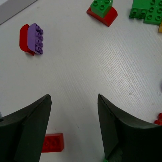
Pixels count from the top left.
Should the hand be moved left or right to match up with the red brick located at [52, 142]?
left
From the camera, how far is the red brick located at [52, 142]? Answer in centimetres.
26.6
